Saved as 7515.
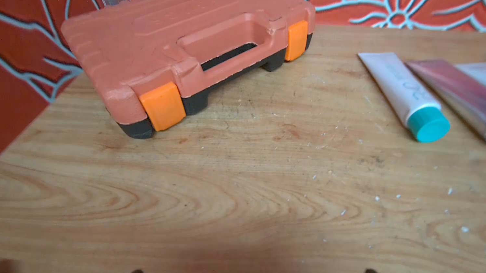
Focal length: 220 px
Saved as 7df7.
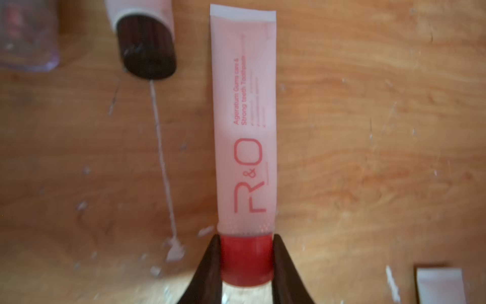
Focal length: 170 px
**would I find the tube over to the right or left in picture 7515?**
right

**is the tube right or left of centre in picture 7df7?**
left

